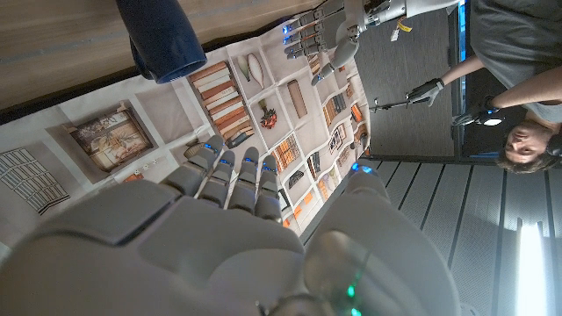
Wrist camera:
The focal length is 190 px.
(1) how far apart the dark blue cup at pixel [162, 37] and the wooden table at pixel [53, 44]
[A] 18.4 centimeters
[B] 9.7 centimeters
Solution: [A]
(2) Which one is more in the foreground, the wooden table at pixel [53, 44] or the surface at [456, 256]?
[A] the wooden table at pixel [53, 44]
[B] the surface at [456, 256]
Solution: [A]
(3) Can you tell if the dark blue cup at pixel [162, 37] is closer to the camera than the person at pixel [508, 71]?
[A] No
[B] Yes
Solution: [B]
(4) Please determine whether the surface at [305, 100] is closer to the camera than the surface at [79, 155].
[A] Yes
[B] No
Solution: [B]
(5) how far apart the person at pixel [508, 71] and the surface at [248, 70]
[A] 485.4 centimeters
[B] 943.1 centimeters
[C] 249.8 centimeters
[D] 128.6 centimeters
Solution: [D]
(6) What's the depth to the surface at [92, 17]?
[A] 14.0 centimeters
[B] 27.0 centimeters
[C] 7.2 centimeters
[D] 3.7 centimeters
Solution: [B]
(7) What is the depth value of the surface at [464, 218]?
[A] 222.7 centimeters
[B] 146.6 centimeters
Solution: [B]
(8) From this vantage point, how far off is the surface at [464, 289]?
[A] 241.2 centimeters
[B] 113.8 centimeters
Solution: [B]
